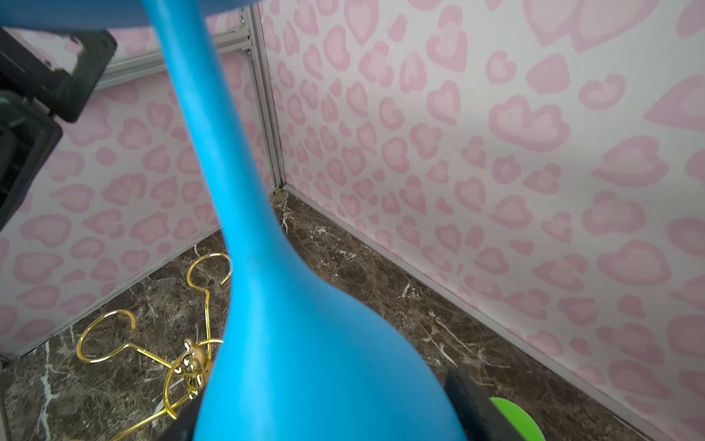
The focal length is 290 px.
farther from camera: the rack at (x=191, y=364) than the surface at (x=578, y=36)?
1) Yes 2) No
1)
how far behind the surface at (x=589, y=236), depth-wise, is the surface at (x=179, y=283)?
1) 0.211m 2) 0.422m 3) 0.053m 4) 0.106m
1)
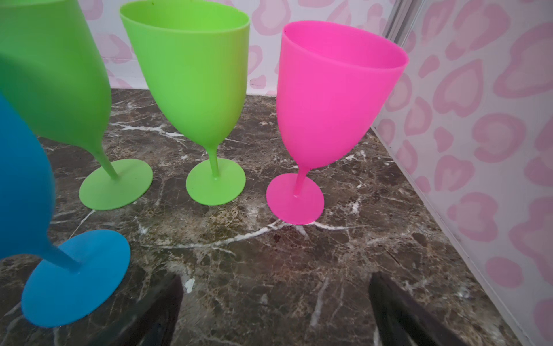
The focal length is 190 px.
farther from camera: the surface at (x=158, y=140) than the surface at (x=292, y=302)?
1) Yes 2) No
1)
how far behind the surface at (x=346, y=238), depth-wise, is the surface at (x=494, y=170)?
1) 0.060m 2) 0.018m 3) 0.033m
3)
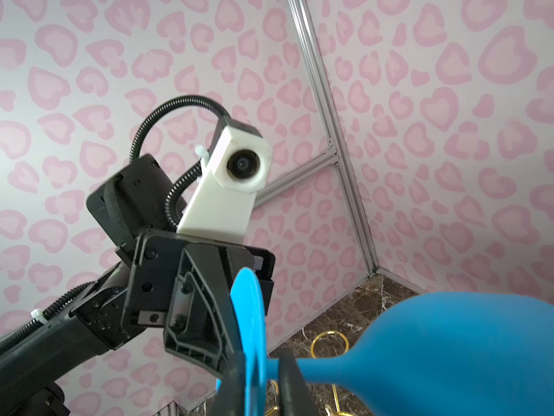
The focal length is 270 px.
farther from camera: the surface at (x=416, y=120) than the surface at (x=294, y=123)?
1) No 2) Yes
1)
how far behind the surface at (x=215, y=250), depth-wise, is the surface at (x=489, y=103)?
1) 0.150m 2) 0.293m 3) 0.077m 4) 0.040m
2)
